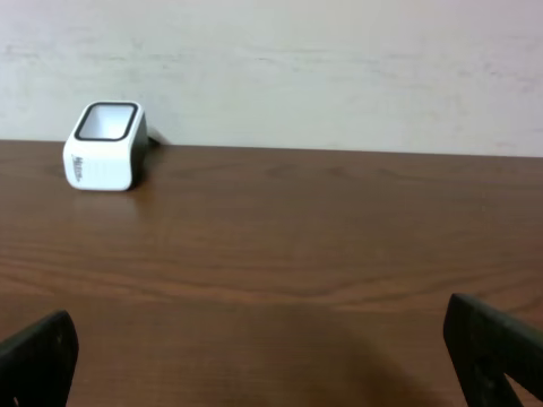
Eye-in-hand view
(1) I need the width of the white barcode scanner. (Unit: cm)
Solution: 10.6 cm
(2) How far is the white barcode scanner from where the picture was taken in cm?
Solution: 46.3 cm
